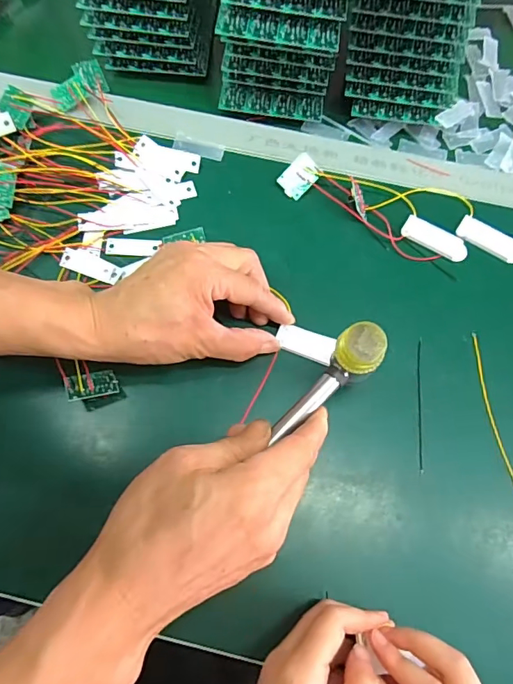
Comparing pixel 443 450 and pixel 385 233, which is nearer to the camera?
pixel 443 450

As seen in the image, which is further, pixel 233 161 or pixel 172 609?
pixel 233 161

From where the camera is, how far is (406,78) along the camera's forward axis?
17.30 inches

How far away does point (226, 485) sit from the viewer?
0.757 feet

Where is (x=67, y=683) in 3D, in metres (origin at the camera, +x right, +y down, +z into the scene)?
(-0.080, 0.144, 0.198)

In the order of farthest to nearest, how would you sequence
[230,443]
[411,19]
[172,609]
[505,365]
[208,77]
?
1. [208,77]
2. [411,19]
3. [505,365]
4. [230,443]
5. [172,609]

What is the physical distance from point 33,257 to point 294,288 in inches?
8.80

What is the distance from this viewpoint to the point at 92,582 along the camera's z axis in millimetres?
216

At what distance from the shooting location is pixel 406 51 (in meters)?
0.42

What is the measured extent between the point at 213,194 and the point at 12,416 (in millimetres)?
255

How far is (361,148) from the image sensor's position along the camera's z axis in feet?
1.51

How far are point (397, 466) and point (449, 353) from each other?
0.10m

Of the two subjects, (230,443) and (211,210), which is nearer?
(230,443)

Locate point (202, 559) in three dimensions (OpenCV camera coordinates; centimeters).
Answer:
(-2.6, 10.5, 22.6)

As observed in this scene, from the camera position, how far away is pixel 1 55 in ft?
1.72

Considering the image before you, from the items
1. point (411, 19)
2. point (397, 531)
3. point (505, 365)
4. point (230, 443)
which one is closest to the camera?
point (230, 443)

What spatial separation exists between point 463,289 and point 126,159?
1.035 ft

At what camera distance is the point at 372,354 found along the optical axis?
0.28 meters

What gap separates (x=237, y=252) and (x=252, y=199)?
9.8 cm

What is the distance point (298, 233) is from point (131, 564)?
0.990 feet

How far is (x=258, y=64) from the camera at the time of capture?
1.464 ft

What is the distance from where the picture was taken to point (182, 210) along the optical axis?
0.42 meters

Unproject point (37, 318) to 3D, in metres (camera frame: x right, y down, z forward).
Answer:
(-0.141, -0.015, 0.300)
